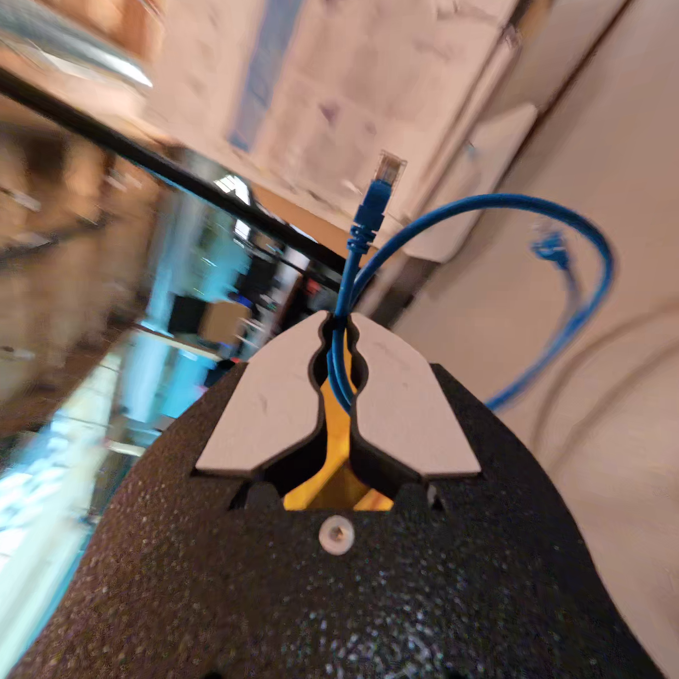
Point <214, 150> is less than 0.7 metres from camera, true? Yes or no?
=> yes
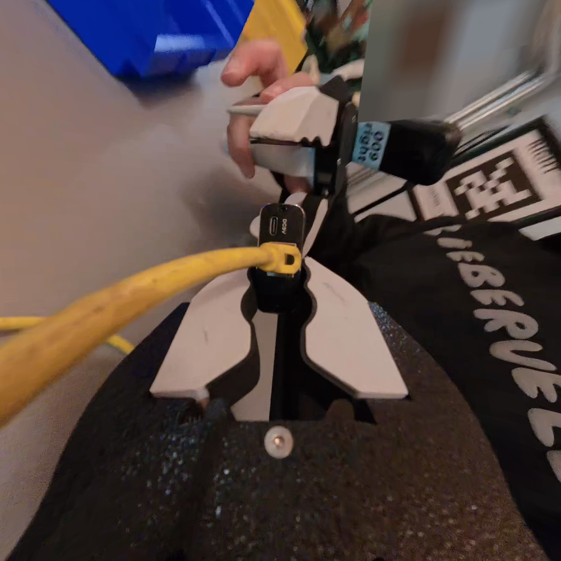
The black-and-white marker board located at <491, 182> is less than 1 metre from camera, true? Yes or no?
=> yes
